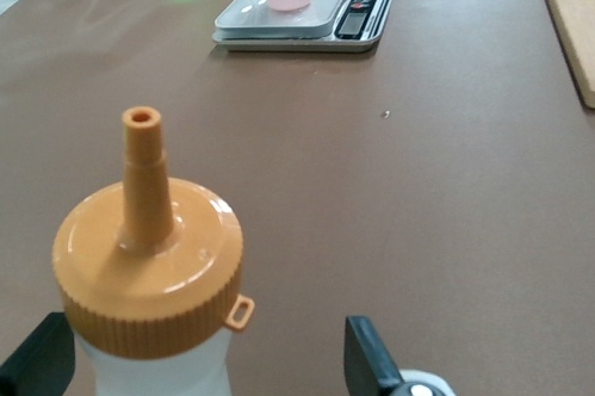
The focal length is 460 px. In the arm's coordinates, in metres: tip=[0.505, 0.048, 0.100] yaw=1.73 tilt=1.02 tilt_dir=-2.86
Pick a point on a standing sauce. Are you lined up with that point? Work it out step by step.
Standing sauce: at (152, 285)
Going straight down, the gripper lands at: (213, 325)
Offset right in the image ≈ -0.003 m
Offset up in the image ≈ -0.019 m (as if seen from straight overhead; perspective puts the point's pixel above the landing spot)
Image right, in the arm's axes = (cos(yaw), sin(yaw)) = (cos(1.73), sin(1.73)) = (-0.159, 0.987)
Image up, in the arm's axes = (-sin(yaw), cos(yaw)) = (-0.987, -0.159)
Move = offset right × image right + offset up × image up = -0.003 × (-0.159, 0.987) + (-0.019) × (-0.987, -0.159) = (0.019, 0.000) m
Goal = tip + move = (0.505, 0.048) + (0.019, 0.000) = (0.524, 0.048) m
Length of the move = √(0.019² + 0.000²) = 0.019 m
Lined up (within 0.02 m)? 0.019 < 0.02, so yes
